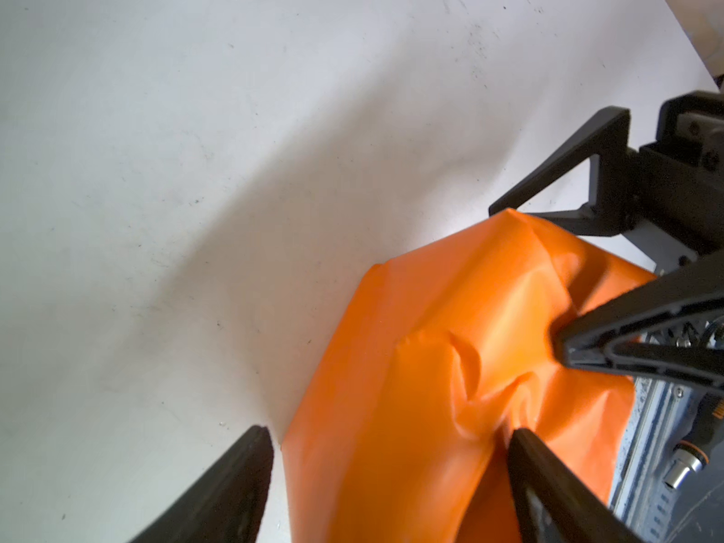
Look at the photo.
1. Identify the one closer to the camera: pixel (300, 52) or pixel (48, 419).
pixel (48, 419)
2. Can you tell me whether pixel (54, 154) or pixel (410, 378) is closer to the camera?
pixel (410, 378)
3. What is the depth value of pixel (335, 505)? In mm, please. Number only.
96
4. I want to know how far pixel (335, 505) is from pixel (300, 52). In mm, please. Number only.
242
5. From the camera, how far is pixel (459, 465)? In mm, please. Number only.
82
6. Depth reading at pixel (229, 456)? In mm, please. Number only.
83
